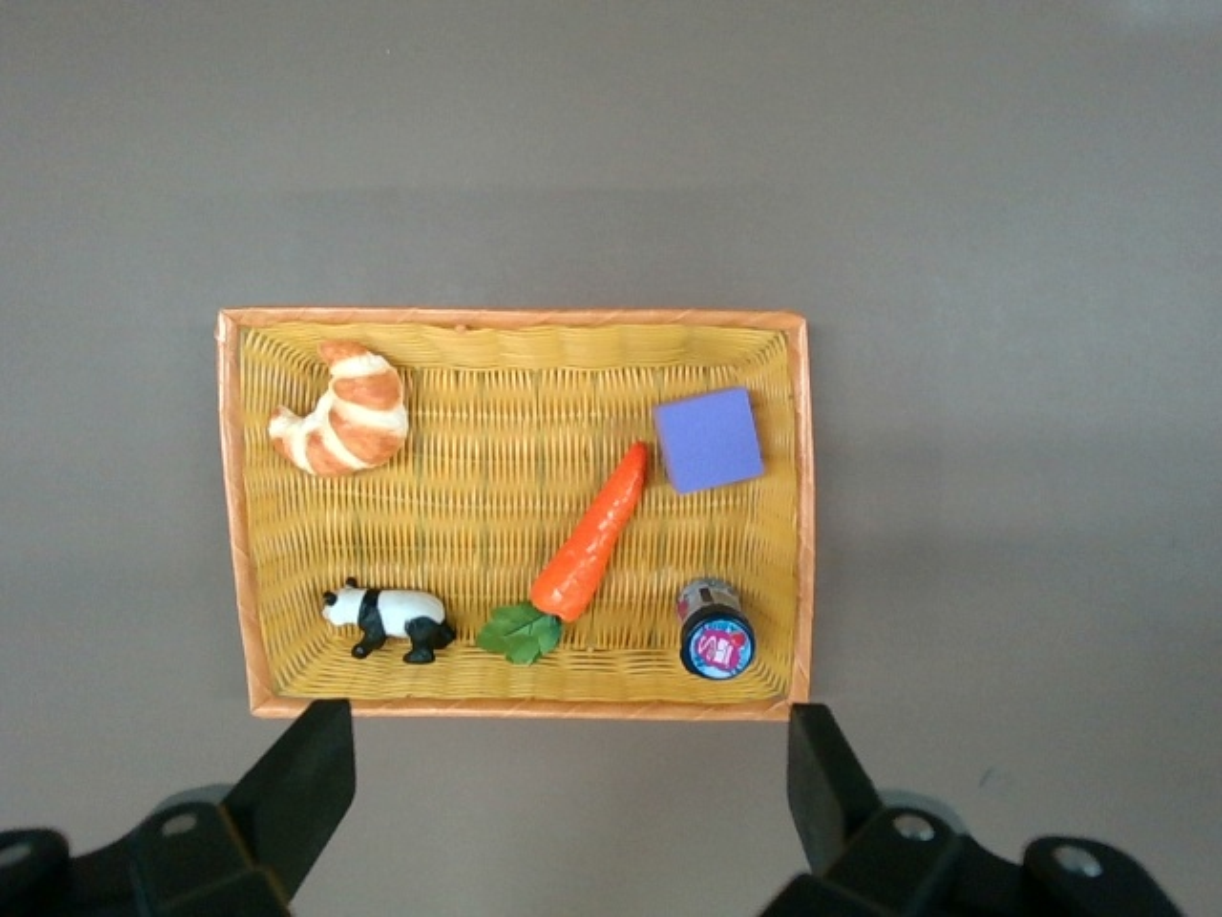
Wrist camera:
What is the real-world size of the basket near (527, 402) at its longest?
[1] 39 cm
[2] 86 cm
1
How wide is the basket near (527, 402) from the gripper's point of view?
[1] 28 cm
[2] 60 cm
1
